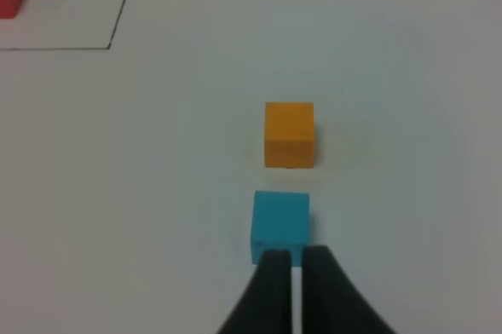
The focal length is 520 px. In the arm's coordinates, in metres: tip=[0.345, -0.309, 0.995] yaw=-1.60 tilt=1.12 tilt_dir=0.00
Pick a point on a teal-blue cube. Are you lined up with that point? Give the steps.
Teal-blue cube: at (281, 223)
Spot straight below the gripper: below the picture
Gap right in the picture ≈ -0.001 m
Gap up in the picture ≈ 0.144 m
Picture right, in the arm's axes = (cos(yaw), sin(yaw)) = (cos(-1.60), sin(-1.60)) = (-0.029, -1.000)
Picture up, in the arm's axes = (-sin(yaw), cos(yaw)) = (1.000, -0.029)
Move = gap right × picture right + gap up × picture up = -0.001 × (-0.029, -1.000) + 0.144 × (1.000, -0.029) = (0.144, -0.003) m
Target = tip + move = (0.345, -0.309) + (0.144, -0.003) = (0.489, -0.312) m
Length of the move = √(0.144² + (-0.003)²) = 0.144 m
Lined up (within 0.02 m)? 0.144 ≥ 0.02, so no
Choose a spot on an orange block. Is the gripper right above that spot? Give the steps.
Orange block: at (288, 120)
Spot straight below the gripper: below the picture
Gap right in the picture ≈ 0.006 m
Gap up in the picture ≈ 0.238 m
Picture right, in the arm's axes = (cos(yaw), sin(yaw)) = (cos(-1.60), sin(-1.60)) = (-0.029, -1.000)
Picture up, in the arm's axes = (-sin(yaw), cos(yaw)) = (1.000, -0.029)
Move = gap right × picture right + gap up × picture up = 0.006 × (-0.029, -1.000) + 0.238 × (1.000, -0.029) = (0.238, -0.013) m
Target = tip + move = (0.345, -0.309) + (0.238, -0.013) = (0.583, -0.322) m
Length of the move = √(0.238² + (-0.013)²) = 0.238 m
Lined up (within 0.02 m)? 0.238 ≥ 0.02, so no
